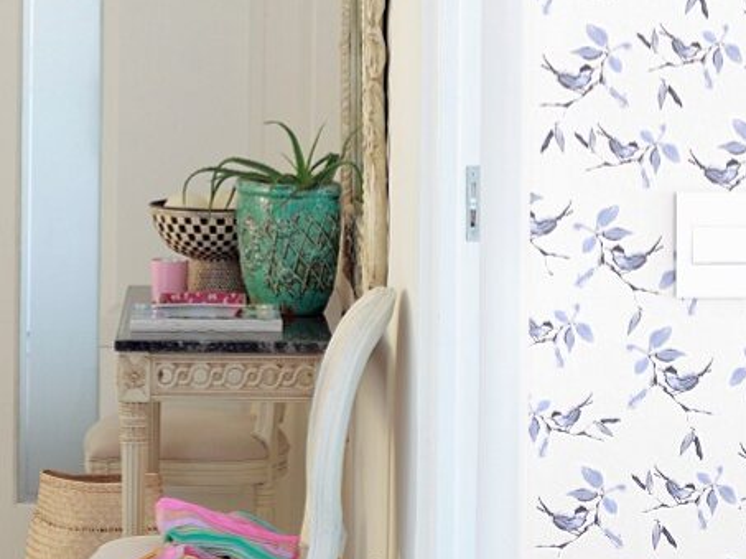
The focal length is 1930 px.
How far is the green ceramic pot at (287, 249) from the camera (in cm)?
388.7
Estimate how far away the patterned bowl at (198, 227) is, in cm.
414.1
